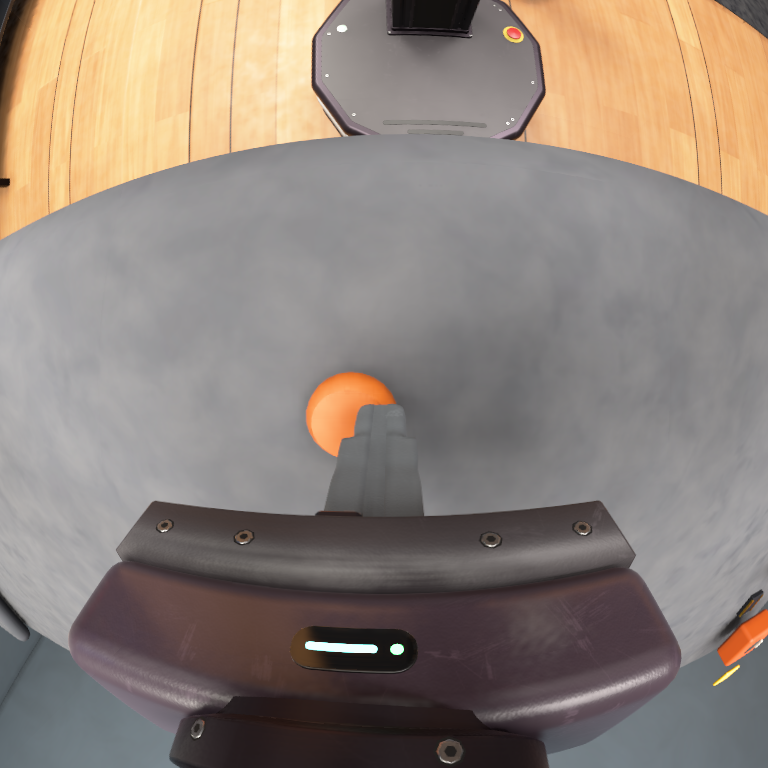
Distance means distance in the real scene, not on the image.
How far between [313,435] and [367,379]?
4.0 centimetres

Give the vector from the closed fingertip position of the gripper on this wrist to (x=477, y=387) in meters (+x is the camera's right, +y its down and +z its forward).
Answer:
(0.050, -0.016, 0.024)

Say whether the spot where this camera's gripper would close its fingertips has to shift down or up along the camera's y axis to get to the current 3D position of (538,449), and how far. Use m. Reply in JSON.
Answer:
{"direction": "down", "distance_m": 0.021}

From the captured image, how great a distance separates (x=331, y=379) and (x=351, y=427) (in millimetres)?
26

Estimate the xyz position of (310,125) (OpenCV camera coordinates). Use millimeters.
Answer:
(-202, -711, 812)

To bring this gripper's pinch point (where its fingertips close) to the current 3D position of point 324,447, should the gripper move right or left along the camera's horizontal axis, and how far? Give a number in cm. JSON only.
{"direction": "left", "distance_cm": 3.0}

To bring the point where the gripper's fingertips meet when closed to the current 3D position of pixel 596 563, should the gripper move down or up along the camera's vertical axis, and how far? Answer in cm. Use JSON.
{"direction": "down", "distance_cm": 1.6}

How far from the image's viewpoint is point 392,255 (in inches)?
6.42

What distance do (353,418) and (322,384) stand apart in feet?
0.077

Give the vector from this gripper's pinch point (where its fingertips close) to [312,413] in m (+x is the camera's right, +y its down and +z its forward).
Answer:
(-0.035, -0.003, 0.016)

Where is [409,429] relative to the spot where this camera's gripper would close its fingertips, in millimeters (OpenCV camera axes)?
(15, 7, 34)

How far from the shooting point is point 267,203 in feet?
0.515

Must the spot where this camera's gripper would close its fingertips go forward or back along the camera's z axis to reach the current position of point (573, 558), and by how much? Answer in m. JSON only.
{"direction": "back", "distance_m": 0.105}

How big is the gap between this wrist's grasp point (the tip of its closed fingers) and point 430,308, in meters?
0.060

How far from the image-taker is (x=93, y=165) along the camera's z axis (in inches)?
31.96

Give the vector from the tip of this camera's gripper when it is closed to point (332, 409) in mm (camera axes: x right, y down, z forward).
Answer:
(-24, -5, 15)

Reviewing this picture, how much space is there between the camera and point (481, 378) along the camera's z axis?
185mm

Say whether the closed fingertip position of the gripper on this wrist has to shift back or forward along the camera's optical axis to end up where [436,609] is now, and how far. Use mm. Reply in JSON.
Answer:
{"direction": "back", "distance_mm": 112}

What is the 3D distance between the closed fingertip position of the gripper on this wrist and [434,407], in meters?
0.040

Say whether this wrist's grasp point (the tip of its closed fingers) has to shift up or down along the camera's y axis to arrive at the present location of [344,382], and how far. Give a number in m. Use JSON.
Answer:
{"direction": "up", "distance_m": 0.019}
